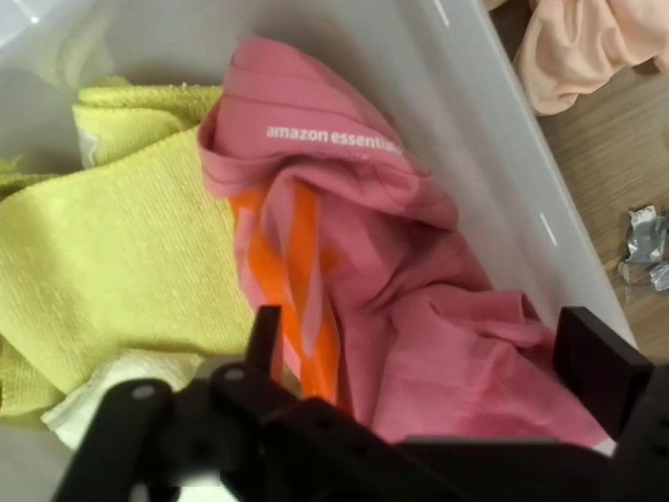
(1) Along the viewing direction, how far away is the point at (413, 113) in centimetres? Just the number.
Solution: 19.3
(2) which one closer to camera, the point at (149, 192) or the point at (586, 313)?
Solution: point at (586, 313)
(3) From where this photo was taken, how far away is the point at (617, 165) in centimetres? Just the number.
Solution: 53.8
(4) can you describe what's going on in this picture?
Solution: a black gripper is reaching into a pale plastic bin with yellow cloths and a pink piece of fabric with orange on it. outside the bin there's a wood-look surface with some peach fabric and a small crumpled silvery thing on it.
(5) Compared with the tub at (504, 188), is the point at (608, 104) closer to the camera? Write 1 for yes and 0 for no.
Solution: 0
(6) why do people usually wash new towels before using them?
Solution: it rinses out leftover dye and finishing coatings, so they soak up water better.
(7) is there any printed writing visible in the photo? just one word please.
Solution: yes
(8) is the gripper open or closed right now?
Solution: it's open, with its two fingers spread apart.
